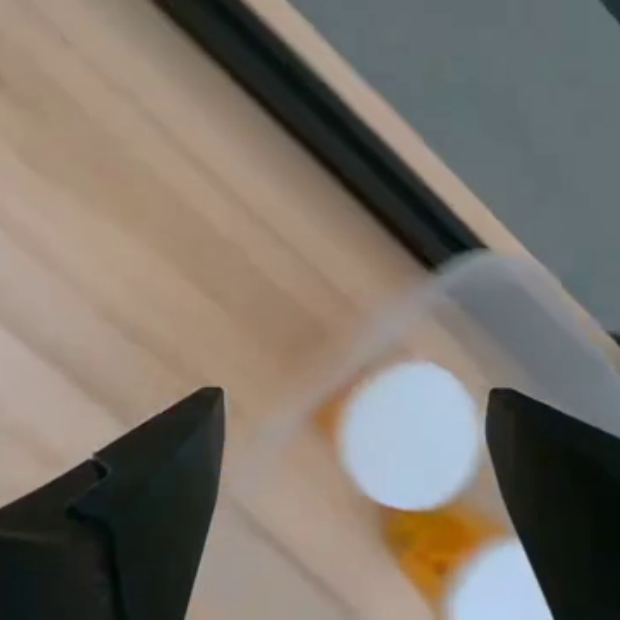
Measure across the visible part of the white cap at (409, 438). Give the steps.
Actual span ≈ 4.5 cm
Edges: (409, 362), (409, 508)
Span in the image = 508 − 362 = 146 px
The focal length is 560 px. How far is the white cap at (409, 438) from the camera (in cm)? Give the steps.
Depth = focal length × actual span / span in the image = 560 × 4.5 / 146 = 17.3 cm
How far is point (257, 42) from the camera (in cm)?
21.9
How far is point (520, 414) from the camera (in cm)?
9.3
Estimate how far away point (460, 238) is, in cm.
23.4
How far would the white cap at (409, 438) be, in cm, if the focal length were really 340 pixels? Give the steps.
Depth = focal length × actual span / span in the image = 340 × 4.5 / 146 = 10.5 cm
